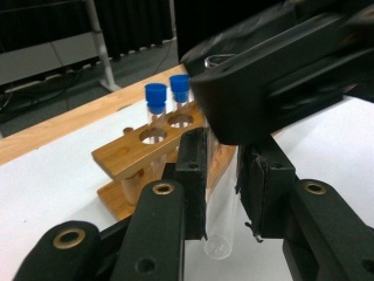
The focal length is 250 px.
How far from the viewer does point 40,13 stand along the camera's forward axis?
1.640 m

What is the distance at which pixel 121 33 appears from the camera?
218.6cm

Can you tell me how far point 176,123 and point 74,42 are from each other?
163.9 cm

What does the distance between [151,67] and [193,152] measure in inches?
84.68

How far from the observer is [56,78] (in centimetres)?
203.3

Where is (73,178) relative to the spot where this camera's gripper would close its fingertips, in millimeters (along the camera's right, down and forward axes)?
(-145, 35, 182)

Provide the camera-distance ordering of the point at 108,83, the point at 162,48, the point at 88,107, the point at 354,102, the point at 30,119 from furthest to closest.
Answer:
the point at 162,48, the point at 108,83, the point at 30,119, the point at 88,107, the point at 354,102

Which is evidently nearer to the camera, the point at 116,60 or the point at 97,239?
the point at 97,239

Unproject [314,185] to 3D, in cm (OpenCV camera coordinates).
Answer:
(3.6, 1.3, 7.0)

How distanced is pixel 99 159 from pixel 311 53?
162 millimetres

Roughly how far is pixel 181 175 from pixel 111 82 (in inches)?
73.01

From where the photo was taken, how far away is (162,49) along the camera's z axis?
244.7cm

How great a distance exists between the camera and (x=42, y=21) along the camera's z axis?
5.473 ft

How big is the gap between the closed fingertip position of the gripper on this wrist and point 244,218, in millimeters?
147

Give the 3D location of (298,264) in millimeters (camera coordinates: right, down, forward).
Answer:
(30, 33, 65)

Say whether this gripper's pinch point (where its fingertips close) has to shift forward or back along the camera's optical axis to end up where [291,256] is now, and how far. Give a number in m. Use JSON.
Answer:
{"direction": "back", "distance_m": 0.043}

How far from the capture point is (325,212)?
59 millimetres

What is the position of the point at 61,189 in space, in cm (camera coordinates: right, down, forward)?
(-13.7, 5.3, 28.3)

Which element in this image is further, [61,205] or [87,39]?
[87,39]

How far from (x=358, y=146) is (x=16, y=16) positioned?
1908 mm

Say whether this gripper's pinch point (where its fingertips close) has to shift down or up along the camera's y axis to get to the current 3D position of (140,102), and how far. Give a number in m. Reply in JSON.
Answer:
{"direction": "up", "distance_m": 0.070}

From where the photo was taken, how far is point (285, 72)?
0.062m

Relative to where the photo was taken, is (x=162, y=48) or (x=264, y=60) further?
(x=162, y=48)

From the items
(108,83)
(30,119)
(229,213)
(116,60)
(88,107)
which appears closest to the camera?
(229,213)

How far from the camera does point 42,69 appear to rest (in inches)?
60.60

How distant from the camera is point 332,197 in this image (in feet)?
0.212

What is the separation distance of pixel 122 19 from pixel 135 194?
2.253 metres
